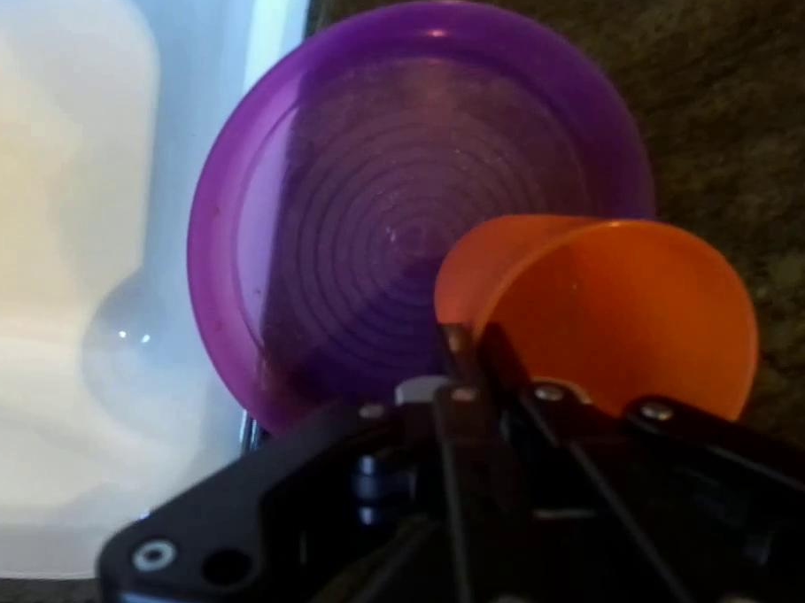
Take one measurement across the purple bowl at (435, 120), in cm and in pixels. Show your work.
Actual size ~ 17.7 cm
Edge pixels: (200, 329), (582, 54)
Apparent size = sqrt((582 - 200)**2 + (329 - 54)**2) = 471 px
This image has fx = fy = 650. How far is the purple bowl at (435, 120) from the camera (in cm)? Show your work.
Depth = focal length * actual size / apparent size = 650 * 17.7 / 471 = 24.4 cm
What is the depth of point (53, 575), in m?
0.303
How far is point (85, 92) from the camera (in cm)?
43.0
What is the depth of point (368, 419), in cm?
11.8
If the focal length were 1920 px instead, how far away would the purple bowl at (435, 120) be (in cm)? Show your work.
Depth = focal length * actual size / apparent size = 1920 * 17.7 / 471 = 72.2 cm
